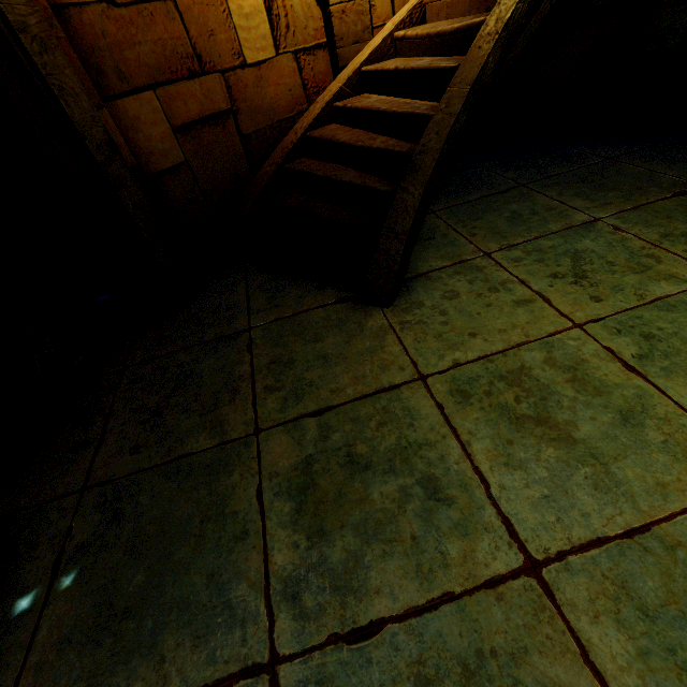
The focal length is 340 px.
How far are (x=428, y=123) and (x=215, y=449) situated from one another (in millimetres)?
2840

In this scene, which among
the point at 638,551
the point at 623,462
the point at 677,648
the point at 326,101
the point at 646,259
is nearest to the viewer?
the point at 677,648

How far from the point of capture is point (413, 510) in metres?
1.67

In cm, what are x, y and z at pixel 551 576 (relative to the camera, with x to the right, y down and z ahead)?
(84, 94, 139)

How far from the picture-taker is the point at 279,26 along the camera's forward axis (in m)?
3.80

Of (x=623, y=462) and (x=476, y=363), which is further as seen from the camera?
(x=476, y=363)

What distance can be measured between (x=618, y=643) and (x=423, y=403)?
1233mm

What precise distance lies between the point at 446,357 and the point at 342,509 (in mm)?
1182

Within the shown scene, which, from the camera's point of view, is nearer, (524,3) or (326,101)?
(524,3)

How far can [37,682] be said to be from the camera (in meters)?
1.47

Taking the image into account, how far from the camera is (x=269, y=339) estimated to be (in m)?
2.85

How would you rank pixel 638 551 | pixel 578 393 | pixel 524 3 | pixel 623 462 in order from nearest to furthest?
pixel 638 551
pixel 623 462
pixel 578 393
pixel 524 3

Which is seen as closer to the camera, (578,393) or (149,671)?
(149,671)

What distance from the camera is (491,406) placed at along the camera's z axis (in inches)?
78.9

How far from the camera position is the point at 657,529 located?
1.43m

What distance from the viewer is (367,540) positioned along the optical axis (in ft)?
5.31

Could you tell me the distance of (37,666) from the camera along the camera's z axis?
151cm

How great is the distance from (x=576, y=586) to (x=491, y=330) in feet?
5.00

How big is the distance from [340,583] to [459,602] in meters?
0.50

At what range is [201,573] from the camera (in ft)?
5.42

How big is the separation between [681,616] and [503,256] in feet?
8.38

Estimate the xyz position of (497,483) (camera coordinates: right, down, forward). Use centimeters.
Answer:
(76, 69, 169)

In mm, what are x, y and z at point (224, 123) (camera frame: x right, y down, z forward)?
(-1349, -2496, 3906)
